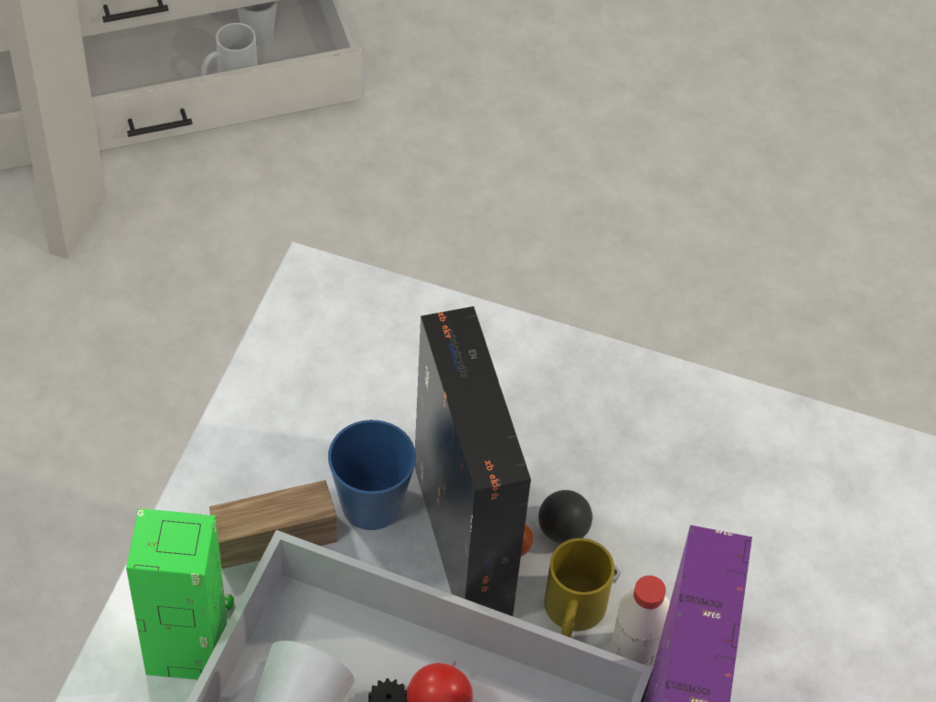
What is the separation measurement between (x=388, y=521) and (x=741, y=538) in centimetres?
47.6

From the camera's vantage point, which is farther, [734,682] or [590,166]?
[590,166]

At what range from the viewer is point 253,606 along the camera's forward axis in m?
2.010

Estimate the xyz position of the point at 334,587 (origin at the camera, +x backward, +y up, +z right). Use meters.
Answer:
(-2.061, -0.241, -0.137)

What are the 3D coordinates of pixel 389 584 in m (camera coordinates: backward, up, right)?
(-2.011, -0.233, -0.078)

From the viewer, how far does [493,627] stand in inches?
78.73

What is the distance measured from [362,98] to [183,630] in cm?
178.1

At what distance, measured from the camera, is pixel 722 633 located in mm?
1709

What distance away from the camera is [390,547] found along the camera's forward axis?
2111mm

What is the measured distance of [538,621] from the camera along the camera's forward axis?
206.8 cm

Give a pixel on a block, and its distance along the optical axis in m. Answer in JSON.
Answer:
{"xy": [271, 515], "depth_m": 2.064}

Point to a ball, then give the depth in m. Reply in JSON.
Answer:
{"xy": [565, 515], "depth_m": 2.081}

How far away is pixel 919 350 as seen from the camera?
3290 mm

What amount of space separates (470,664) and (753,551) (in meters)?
0.330

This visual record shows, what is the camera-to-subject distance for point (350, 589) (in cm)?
205.1

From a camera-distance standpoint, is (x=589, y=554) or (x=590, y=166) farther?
(x=590, y=166)

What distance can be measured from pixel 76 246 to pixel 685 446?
4.807 ft

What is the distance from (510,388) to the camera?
2.237 m

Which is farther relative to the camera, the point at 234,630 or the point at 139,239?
the point at 139,239
